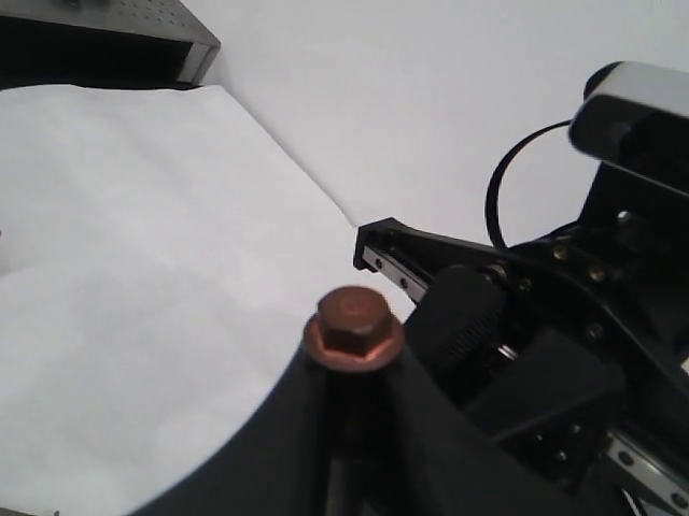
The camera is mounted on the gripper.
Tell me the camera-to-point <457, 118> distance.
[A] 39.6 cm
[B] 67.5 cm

[B] 67.5 cm

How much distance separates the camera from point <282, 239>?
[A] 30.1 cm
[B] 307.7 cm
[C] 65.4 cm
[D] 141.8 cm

[C] 65.4 cm

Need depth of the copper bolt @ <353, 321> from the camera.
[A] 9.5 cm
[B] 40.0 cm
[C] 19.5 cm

[A] 9.5 cm

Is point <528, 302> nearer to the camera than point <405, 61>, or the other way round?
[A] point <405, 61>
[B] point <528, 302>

[B] point <528, 302>

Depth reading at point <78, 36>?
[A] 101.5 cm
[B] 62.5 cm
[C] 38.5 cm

[B] 62.5 cm

